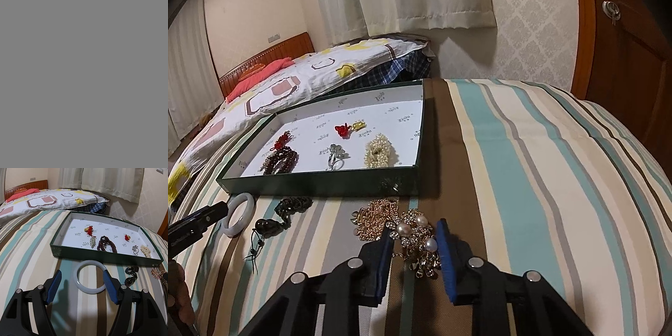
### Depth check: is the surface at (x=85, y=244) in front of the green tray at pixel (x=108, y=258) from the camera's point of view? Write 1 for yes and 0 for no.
0

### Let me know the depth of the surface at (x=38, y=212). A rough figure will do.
37 cm.

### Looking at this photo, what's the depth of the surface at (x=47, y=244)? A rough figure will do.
19 cm.

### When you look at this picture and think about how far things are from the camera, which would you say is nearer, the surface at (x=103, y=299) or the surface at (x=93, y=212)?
The surface at (x=103, y=299).

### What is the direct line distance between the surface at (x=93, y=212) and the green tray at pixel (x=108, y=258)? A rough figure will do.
75 cm.

